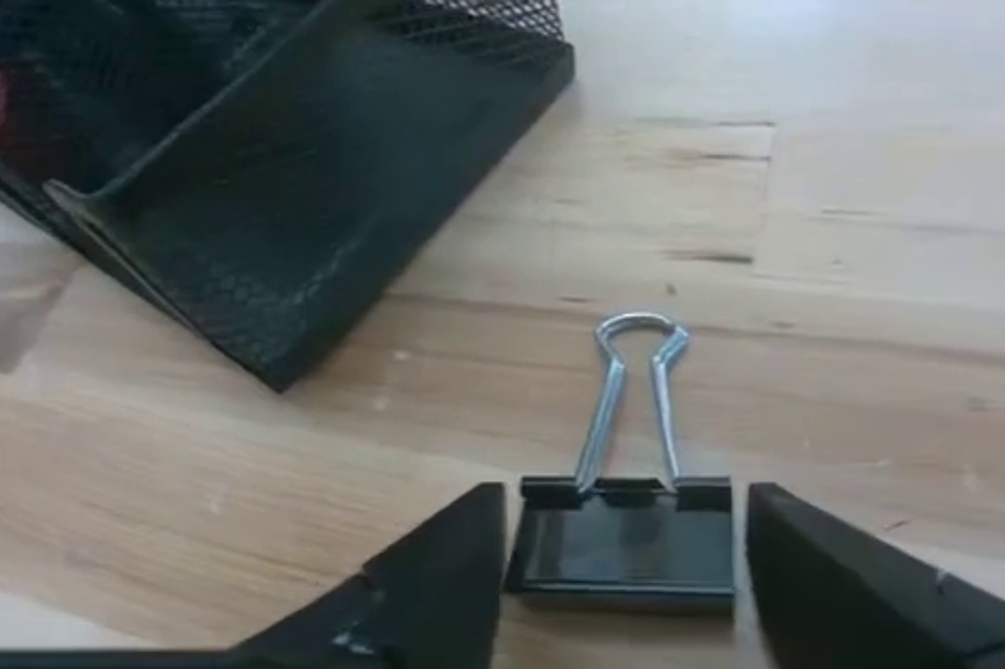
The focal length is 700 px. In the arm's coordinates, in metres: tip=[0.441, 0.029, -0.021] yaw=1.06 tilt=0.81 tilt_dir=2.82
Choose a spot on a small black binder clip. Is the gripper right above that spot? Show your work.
Small black binder clip: pixel (623, 536)
Spot straight below the gripper: (630, 509)
Error right in the image ≈ -0.001 m
Error up in the image ≈ -0.004 m
Image right, in the arm's axes = (cos(yaw), sin(yaw)) = (cos(1.06), sin(1.06)) = (0.489, 0.872)
Image up, in the arm's axes = (-sin(yaw), cos(yaw)) = (-0.872, 0.489)
Move = error right × image right + error up × image up = -0.001 × (0.489, 0.872) + (-0.004) × (-0.872, 0.489) = (0.003, -0.003) m
Goal = tip + move = (0.441, 0.029) + (0.003, -0.003) = (0.444, 0.026) m
Length of the move = √(0.003² + (-0.003)²) = 0.004 m
Lined up (within 0.02 m)? 0.004 < 0.02, so yes
